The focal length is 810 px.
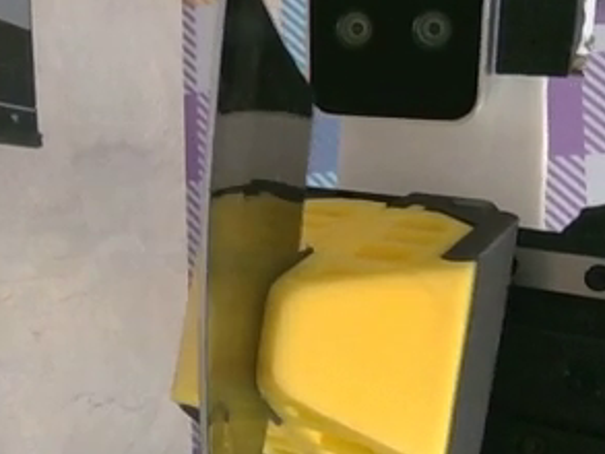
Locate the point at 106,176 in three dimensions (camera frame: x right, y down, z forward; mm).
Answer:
(-139, -36, 565)

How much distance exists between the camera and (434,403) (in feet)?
0.41

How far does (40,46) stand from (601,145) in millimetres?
475

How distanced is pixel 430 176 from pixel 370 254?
0.220ft

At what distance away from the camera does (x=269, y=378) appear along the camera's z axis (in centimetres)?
11.4

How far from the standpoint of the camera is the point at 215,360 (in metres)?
0.10

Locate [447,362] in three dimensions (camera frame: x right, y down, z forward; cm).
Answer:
(2.2, 2.1, 12.5)

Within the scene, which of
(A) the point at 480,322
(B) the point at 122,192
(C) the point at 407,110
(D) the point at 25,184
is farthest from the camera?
(B) the point at 122,192

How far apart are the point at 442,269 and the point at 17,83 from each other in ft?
1.02

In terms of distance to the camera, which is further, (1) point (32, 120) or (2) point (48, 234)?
(2) point (48, 234)

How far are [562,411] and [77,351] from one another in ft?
1.29

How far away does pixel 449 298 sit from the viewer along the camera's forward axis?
0.12 meters

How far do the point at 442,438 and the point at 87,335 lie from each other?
437 mm

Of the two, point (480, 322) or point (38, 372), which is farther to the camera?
point (38, 372)

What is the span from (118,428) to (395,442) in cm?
48.0

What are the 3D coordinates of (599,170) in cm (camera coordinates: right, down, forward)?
(24.9, -4.7, 71.8)

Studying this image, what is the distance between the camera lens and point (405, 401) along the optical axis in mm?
122

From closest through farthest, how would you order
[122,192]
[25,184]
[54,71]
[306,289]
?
[306,289]
[25,184]
[54,71]
[122,192]

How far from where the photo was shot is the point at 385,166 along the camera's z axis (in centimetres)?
19.6

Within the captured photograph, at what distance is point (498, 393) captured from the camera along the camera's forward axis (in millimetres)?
179

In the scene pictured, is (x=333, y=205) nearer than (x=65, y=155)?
Yes

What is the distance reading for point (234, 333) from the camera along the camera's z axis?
0.338 ft

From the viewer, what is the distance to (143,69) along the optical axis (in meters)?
0.64
